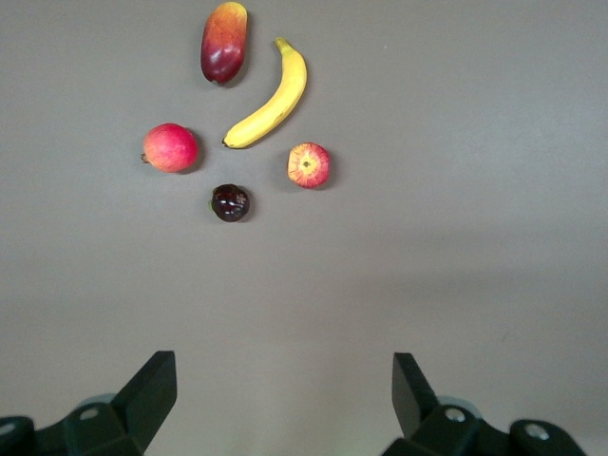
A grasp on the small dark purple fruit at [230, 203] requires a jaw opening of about 60 mm.
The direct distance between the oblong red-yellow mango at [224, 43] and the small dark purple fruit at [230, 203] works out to 237 mm.
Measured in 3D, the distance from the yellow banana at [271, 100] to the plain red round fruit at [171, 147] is 169 mm.
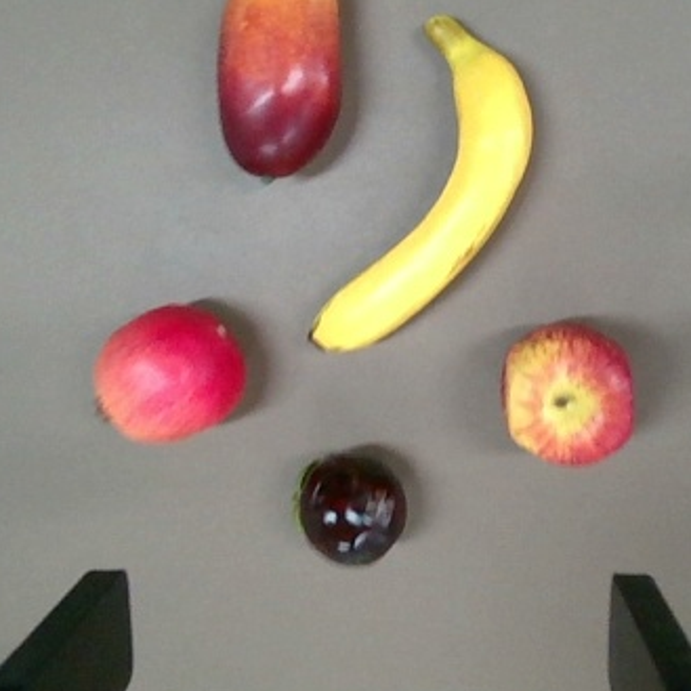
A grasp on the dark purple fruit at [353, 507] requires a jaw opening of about 58 mm.
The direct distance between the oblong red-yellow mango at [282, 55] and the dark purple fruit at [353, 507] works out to 237 mm.
